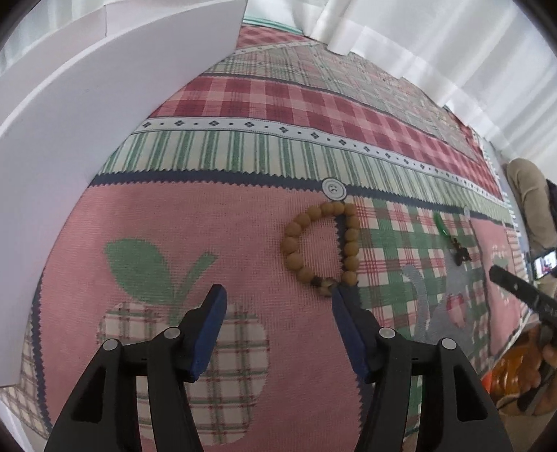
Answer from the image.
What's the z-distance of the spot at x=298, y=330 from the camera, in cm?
13.0 centimeters
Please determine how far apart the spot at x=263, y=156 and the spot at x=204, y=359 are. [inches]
6.2 inches
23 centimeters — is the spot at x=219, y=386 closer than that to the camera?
yes
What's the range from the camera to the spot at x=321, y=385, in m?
0.116 meters
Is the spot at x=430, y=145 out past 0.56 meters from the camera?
no
